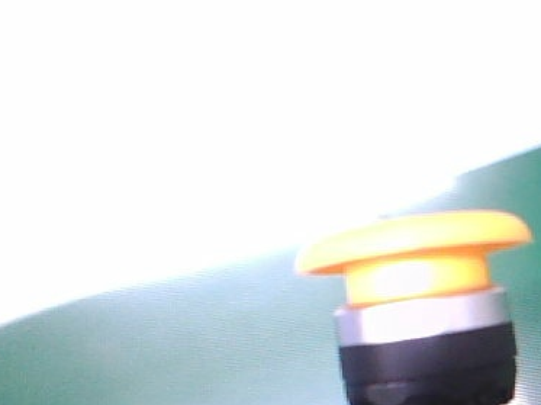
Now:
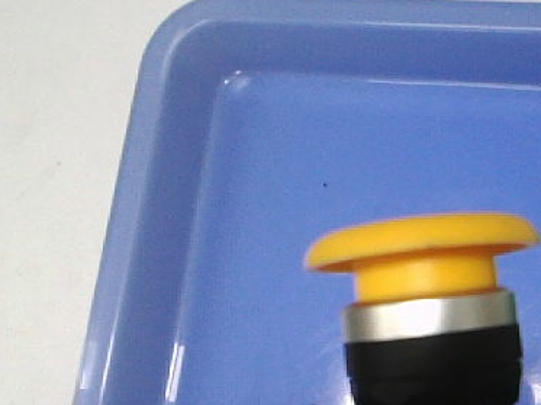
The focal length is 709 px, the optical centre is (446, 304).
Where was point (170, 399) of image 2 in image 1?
out of view
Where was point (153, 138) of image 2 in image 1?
out of view
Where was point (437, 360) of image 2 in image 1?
moved
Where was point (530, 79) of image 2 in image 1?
out of view
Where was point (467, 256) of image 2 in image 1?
moved
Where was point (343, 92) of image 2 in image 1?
out of view
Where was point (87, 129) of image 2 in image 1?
out of view
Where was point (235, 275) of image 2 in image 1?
out of view
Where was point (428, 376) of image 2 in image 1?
moved
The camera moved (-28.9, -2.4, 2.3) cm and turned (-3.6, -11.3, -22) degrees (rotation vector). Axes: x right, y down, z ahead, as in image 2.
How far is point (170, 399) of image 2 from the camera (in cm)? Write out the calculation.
In image 1: out of view, so can't triangulate
Depth by eye ≈ 31.7 cm
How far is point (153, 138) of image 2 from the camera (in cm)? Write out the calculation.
In image 1: out of view, so can't triangulate
Depth by eye ≈ 31.2 cm
